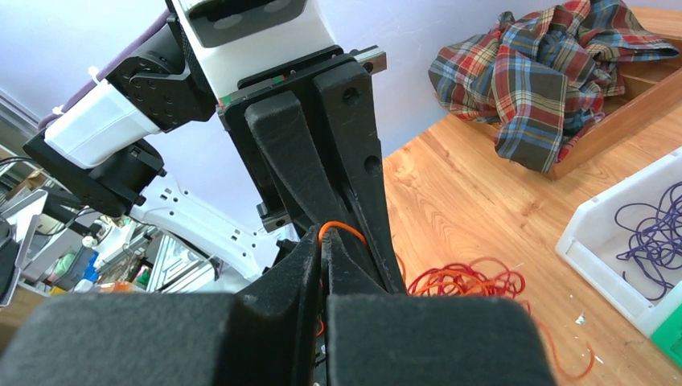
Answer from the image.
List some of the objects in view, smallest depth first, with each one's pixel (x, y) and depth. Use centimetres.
purple string: [655, 245]; 37.7 cm
white plastic bin: [591, 242]; 40.1 cm
wooden box: [652, 88]; 46.0 cm
plaid cloth: [547, 76]; 47.9 cm

